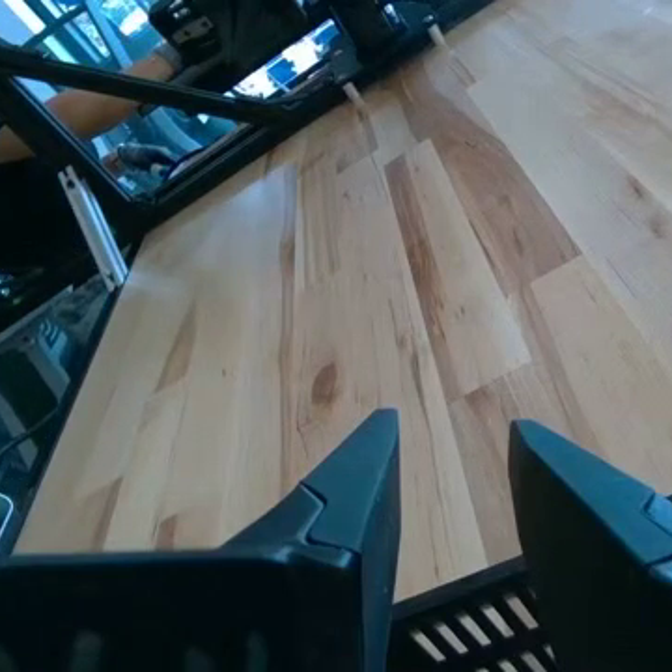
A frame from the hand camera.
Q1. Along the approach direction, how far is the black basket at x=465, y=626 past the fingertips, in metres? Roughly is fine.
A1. 0.02

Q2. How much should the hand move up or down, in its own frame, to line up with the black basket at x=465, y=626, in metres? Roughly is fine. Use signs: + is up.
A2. -0.07

